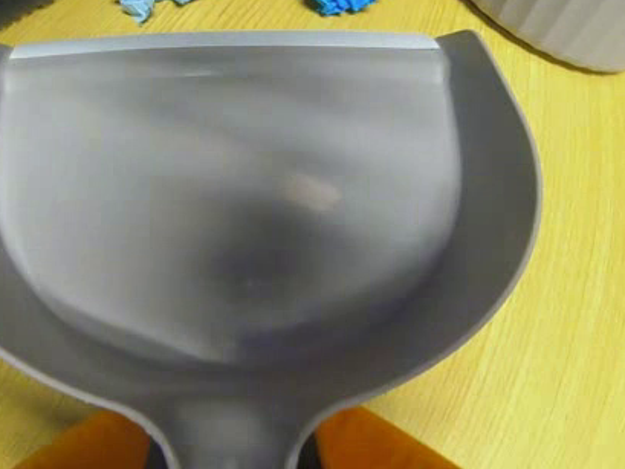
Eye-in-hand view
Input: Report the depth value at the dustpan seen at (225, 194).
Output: 173 millimeters.
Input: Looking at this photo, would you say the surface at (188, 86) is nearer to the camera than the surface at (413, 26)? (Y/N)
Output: Y.
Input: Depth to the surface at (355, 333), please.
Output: 162 millimeters.
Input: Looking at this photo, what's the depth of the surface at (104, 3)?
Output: 293 millimeters.
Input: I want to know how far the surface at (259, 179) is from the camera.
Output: 175 millimeters.
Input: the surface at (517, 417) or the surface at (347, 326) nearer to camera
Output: The surface at (347, 326).
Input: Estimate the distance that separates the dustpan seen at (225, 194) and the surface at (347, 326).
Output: 68 millimeters.
